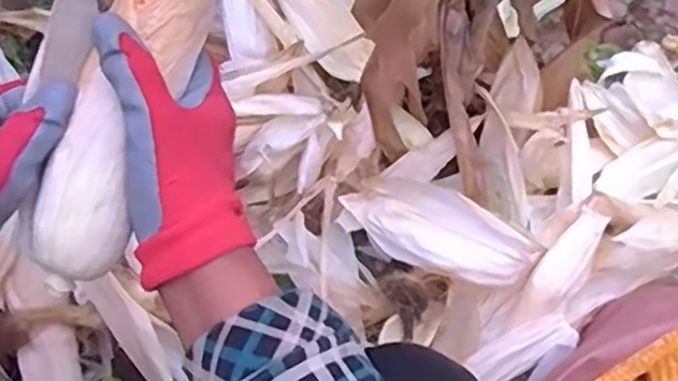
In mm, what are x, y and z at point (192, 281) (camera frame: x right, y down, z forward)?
(-76, 48, 373)

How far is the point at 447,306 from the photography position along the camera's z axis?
2.726 feet

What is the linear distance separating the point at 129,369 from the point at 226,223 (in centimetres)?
56.8

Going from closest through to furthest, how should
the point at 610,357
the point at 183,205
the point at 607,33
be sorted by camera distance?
the point at 183,205 < the point at 610,357 < the point at 607,33

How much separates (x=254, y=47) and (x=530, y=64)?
0.345m

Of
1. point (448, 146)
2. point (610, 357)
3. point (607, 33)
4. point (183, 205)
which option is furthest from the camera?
point (607, 33)

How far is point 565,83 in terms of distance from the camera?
868 millimetres

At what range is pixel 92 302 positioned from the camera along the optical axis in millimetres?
849

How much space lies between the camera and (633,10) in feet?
3.519

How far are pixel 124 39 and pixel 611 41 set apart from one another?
880 millimetres

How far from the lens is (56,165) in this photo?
1.291 ft

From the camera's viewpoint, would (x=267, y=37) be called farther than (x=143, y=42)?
Yes

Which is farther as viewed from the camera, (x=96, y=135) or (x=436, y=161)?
(x=436, y=161)

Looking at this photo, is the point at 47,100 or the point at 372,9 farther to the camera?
the point at 372,9

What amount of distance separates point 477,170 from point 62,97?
0.563 meters

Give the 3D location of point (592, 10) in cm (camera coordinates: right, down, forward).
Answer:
(26.8, -19.1, 74.8)

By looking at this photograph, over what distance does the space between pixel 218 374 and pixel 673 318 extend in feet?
1.531

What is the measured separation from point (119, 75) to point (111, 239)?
94mm

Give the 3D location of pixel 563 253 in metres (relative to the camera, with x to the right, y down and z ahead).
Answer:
(0.239, 0.067, 0.755)

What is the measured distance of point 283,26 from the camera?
2.990 ft

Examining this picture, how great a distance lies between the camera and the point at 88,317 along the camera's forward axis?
85.5 centimetres

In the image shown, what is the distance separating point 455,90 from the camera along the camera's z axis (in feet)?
2.575

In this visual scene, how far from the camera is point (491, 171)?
87.8 cm
